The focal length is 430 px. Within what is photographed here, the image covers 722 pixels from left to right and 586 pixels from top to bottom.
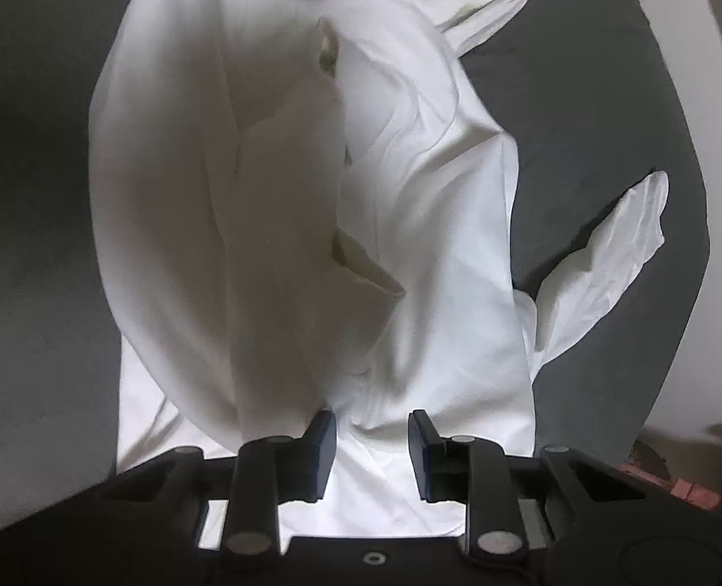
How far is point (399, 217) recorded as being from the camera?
23.8 cm

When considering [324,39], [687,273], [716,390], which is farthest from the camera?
[716,390]

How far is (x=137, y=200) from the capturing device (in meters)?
0.17

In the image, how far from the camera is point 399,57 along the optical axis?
212 mm

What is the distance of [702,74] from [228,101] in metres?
0.65

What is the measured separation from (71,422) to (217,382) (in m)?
0.12

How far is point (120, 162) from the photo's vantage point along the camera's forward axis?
0.551 ft

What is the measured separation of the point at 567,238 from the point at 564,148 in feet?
0.28

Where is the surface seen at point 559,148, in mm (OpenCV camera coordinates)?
(180, -135, 345)

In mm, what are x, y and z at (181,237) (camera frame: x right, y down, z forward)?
(-73, -23, 162)

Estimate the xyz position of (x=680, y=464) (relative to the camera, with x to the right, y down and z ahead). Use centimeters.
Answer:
(121.8, 63.8, 119.7)

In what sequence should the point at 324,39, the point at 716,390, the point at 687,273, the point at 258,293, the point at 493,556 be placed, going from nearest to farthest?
the point at 493,556, the point at 258,293, the point at 324,39, the point at 687,273, the point at 716,390

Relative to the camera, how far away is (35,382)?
18.2 centimetres

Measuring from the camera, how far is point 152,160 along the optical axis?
0.17 meters

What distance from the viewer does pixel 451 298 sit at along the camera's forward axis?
0.751ft

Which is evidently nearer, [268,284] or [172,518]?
[172,518]

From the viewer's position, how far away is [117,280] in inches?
6.41

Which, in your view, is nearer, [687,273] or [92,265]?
[92,265]

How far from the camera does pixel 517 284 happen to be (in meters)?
0.34

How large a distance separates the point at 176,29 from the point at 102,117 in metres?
0.06

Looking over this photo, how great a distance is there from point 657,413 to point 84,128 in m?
1.80

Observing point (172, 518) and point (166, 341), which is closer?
point (172, 518)

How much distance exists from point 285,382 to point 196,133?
11.3cm
